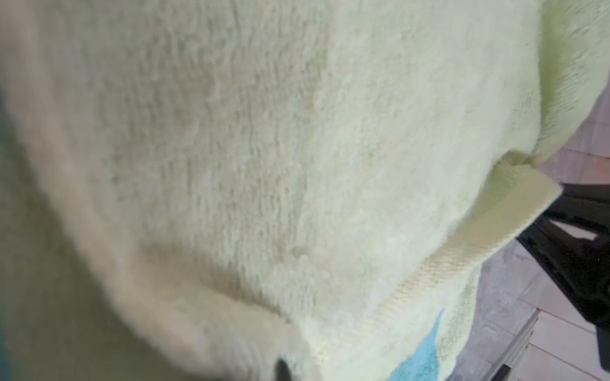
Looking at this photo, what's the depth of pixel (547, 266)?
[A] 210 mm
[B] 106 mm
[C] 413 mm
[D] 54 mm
A
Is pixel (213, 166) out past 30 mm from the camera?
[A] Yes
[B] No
A
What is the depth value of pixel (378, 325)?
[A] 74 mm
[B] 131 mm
B
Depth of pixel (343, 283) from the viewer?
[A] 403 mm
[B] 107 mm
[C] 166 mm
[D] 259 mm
B
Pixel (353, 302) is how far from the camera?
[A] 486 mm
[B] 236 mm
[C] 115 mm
C
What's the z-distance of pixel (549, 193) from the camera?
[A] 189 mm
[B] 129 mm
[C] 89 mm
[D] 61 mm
A
